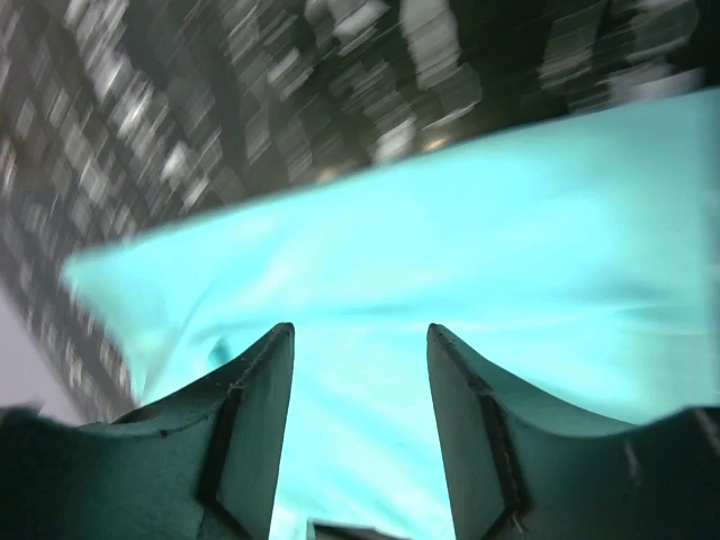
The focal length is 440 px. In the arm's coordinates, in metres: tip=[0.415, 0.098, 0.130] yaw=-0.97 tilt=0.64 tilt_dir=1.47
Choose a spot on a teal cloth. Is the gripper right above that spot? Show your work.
Teal cloth: pixel (551, 241)
Where the gripper would land: (468, 222)
Gap right in the image ≈ 0.043 m
Gap up in the image ≈ -0.003 m
Image right, in the arm's axes = (cos(yaw), sin(yaw)) = (cos(-0.97), sin(-0.97)) = (0.565, -0.825)
Image up, in the arm's axes = (-sin(yaw), cos(yaw)) = (0.825, 0.565)
Move = gap right * image right + gap up * image up = 0.043 * (0.565, -0.825) + (-0.003) * (0.825, 0.565) = (0.022, -0.037) m
New position = tip + move = (0.415, 0.098) + (0.022, -0.037) = (0.437, 0.061) m
Distance to move = sqrt(0.022^2 + (-0.037)^2) = 0.043 m
Lined up (within 0.02 m)? 0.043 >= 0.02, so no
